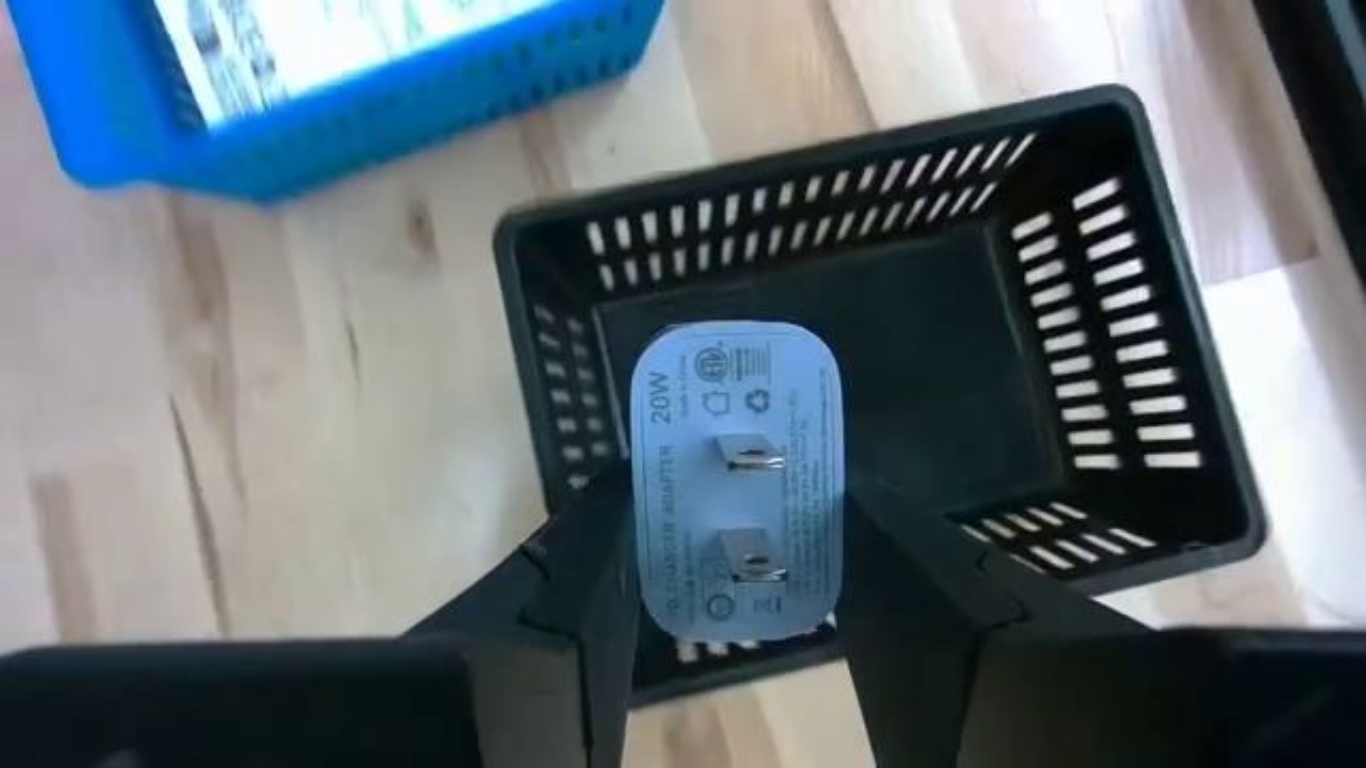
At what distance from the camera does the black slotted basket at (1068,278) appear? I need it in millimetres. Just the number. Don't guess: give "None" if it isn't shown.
192
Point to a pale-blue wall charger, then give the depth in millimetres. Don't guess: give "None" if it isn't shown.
(735,489), 90 millimeters
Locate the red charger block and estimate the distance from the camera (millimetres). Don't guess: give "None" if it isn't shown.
None
